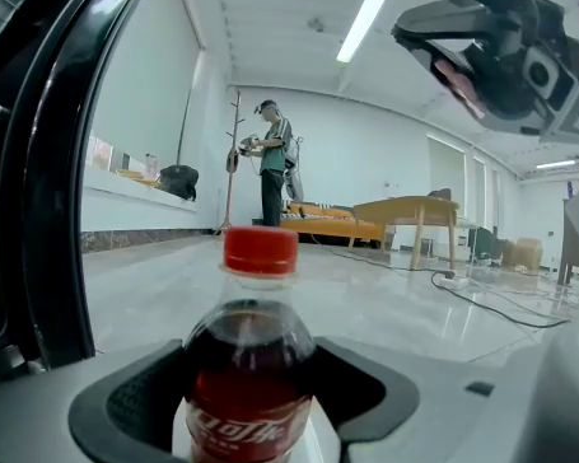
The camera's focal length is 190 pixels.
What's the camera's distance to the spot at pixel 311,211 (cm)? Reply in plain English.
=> The depth of the spot at pixel 311,211 is 302.3 cm.
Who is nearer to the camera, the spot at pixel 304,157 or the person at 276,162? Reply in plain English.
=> When the spot at pixel 304,157 and the person at 276,162 are compared by distance to the camera, the closer is the person at 276,162.
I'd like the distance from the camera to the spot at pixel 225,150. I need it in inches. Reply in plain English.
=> The camera is separated from the spot at pixel 225,150 by 118.9 in.
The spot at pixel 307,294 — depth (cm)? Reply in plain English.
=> The spot at pixel 307,294 appears at a camera distance of 50.4 cm.
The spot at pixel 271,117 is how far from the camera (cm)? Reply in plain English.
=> In camera coordinates, the spot at pixel 271,117 has a depth of 204.7 cm.
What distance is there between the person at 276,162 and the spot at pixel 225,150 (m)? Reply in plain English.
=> The 3D distance between the person at 276,162 and the spot at pixel 225,150 comes to 1.485 m.
